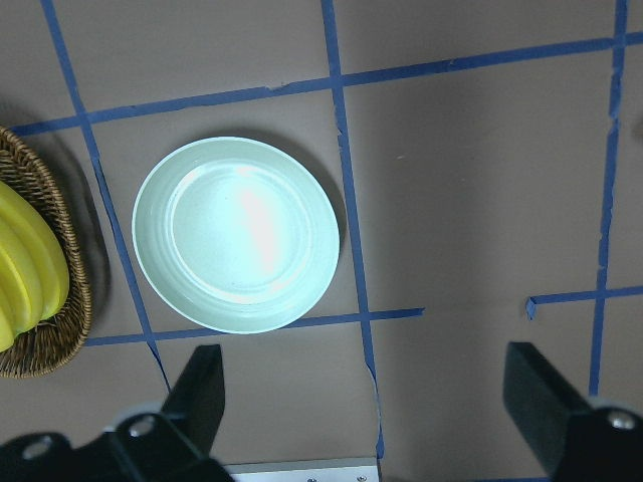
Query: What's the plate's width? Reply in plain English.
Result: It's about 19.5 centimeters across.
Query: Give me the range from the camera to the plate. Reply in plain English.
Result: I'd estimate 45.9 centimeters.
